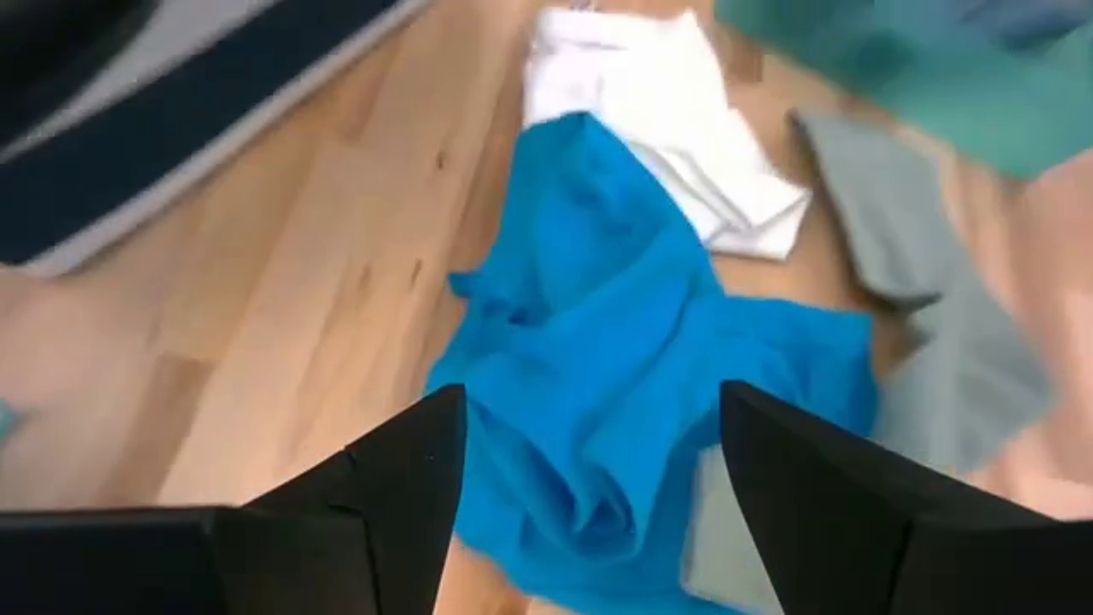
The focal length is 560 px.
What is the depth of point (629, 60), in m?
0.369
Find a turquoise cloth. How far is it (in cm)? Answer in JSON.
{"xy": [999, 96], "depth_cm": 31.3}
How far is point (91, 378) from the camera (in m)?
0.274
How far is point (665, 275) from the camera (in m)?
0.253
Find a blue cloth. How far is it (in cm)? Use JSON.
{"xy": [605, 335], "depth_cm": 23.8}
